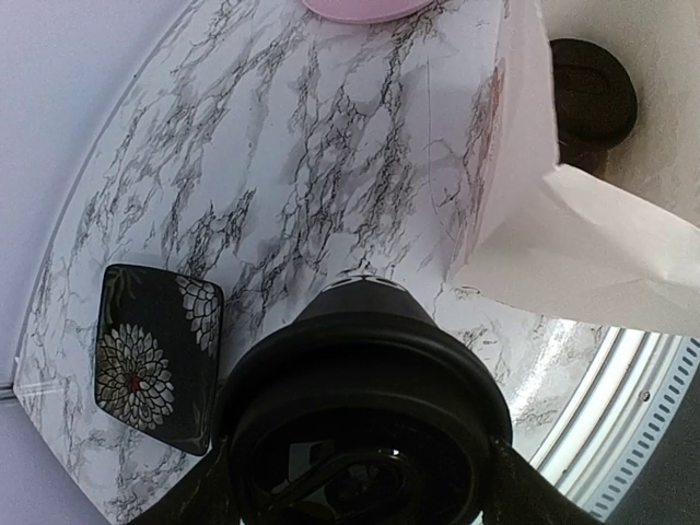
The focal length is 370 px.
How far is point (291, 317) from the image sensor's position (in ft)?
1.170

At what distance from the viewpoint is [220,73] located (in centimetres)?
41.6

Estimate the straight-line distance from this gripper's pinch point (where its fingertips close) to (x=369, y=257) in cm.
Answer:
26.2

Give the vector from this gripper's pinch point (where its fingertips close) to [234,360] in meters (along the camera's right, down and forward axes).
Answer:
(-0.129, 0.041, 0.272)

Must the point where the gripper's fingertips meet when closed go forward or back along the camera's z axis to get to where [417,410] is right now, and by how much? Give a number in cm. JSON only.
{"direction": "back", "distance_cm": 1.8}

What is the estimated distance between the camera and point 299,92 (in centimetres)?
38.5

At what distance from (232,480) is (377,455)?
1.58 inches

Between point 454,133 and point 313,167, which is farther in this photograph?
point 313,167

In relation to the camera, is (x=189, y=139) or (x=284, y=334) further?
(x=189, y=139)

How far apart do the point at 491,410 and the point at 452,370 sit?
1.7cm

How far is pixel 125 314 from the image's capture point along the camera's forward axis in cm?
39.2

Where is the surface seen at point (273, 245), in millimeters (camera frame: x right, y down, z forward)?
(-84, -25, 369)

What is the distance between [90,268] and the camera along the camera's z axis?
1.415 feet

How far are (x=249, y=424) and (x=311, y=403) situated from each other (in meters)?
0.017

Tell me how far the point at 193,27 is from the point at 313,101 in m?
0.282

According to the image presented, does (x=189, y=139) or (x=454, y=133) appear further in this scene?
(x=189, y=139)

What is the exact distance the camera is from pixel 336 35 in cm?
38.5

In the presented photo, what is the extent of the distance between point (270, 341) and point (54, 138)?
58.8cm

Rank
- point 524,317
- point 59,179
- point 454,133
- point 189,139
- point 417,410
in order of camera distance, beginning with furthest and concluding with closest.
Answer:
point 59,179, point 189,139, point 454,133, point 524,317, point 417,410

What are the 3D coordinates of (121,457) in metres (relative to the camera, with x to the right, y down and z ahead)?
(-0.321, 0.257, 0.390)

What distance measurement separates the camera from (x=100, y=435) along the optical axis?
40.2 cm

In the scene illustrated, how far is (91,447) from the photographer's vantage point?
0.405 metres

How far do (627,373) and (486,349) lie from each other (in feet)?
0.497

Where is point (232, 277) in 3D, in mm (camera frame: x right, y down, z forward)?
(-132, 8, 376)

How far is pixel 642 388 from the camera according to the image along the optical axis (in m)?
0.276

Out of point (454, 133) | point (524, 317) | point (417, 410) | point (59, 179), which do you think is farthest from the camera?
point (59, 179)

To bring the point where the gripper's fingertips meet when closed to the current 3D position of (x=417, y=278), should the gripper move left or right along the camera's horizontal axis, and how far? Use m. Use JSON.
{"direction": "right", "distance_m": 0.054}
